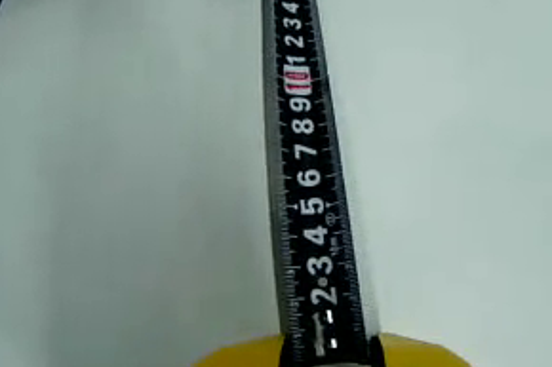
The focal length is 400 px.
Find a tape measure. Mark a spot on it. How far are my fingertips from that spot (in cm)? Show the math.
Where the fingertips would meet: at (346, 333), depth ≈ 12.5 cm
Tape measure: at (313, 238), depth ≈ 13.0 cm
Forward = object depth - fingertip depth = 13.0 - 12.5 = 0.5 cm
Right of the fingertips ≈ -1.1 cm
Down from the fingertips ≈ -3.2 cm
Straight-line distance = √(forward² + right² + down²) = √(0.5² + (-1.1)² + (-3.2)²) = 3.4 cm
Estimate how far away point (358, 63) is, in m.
0.17
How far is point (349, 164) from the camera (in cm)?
15.4
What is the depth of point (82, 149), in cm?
15.4
